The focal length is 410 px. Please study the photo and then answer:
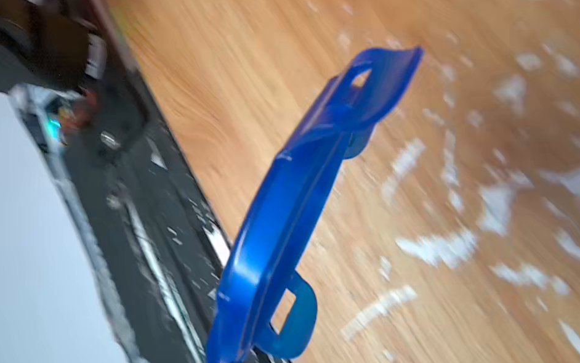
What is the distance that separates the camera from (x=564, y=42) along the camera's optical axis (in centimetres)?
22.5

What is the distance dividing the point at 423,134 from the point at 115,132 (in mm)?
242

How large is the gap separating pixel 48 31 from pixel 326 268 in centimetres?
26.6

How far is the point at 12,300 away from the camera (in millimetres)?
396

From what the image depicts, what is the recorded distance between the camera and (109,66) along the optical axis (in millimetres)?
344

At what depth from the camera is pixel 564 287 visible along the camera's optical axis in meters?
0.224

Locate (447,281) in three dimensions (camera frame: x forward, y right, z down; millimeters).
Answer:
(243, 81, 49)

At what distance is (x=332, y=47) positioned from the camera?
27.1 cm

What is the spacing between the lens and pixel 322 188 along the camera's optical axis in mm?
114

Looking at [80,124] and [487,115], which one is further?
[80,124]

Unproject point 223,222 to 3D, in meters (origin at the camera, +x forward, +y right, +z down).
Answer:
(0.299, -0.050, 0.027)

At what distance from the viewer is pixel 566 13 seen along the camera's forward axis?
0.739 ft

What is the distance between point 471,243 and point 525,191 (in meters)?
0.035

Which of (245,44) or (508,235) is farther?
(245,44)

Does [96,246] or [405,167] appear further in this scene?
[96,246]

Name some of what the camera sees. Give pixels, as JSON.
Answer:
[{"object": "blue lid", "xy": [289, 208]}]

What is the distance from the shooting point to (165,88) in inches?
12.78

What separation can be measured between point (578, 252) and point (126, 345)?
306mm
